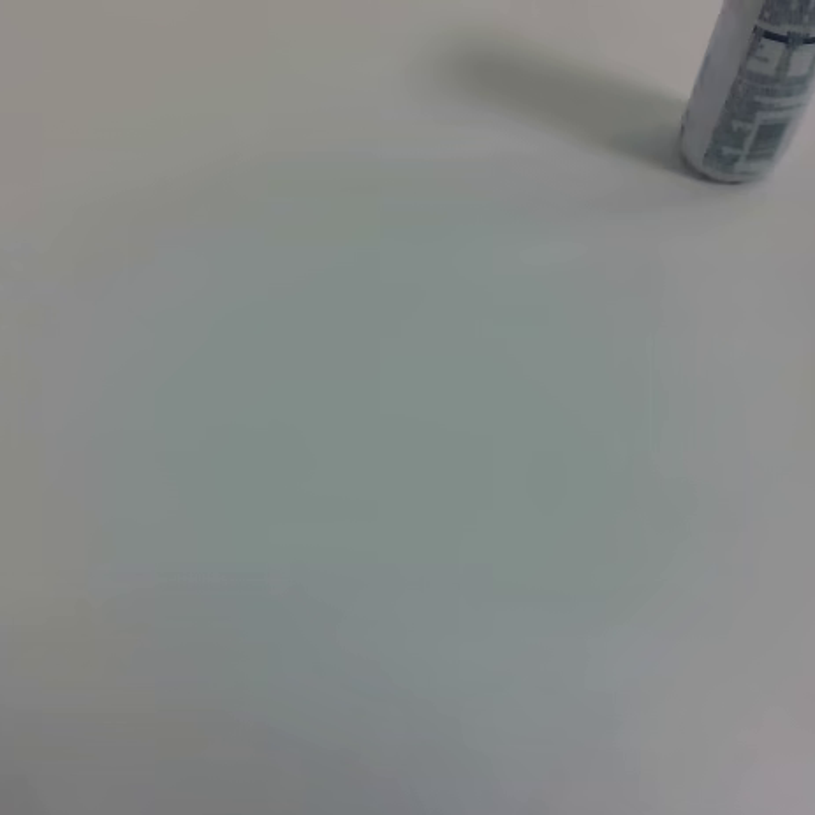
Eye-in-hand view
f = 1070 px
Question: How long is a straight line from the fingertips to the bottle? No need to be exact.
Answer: 16 inches

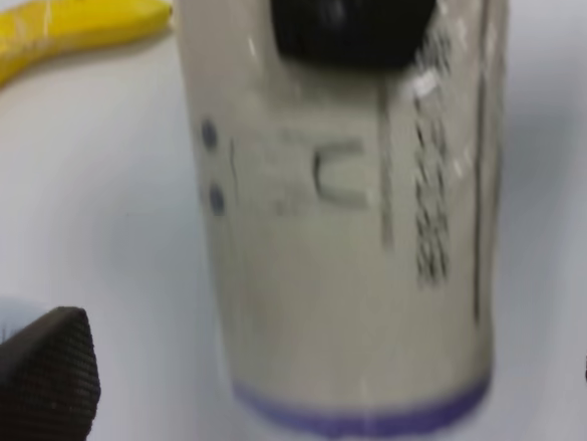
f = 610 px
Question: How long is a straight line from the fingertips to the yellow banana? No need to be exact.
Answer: 13 inches

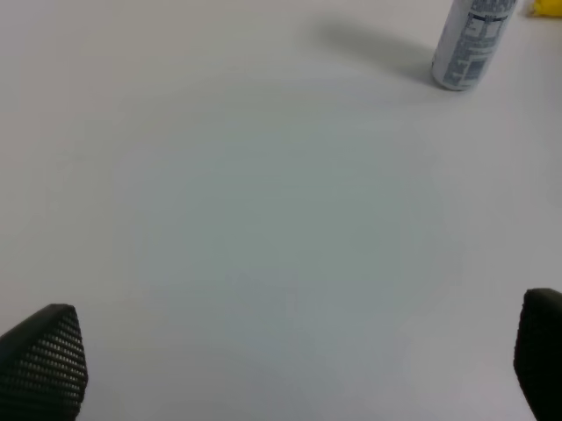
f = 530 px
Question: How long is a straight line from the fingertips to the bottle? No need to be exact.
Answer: 16 inches

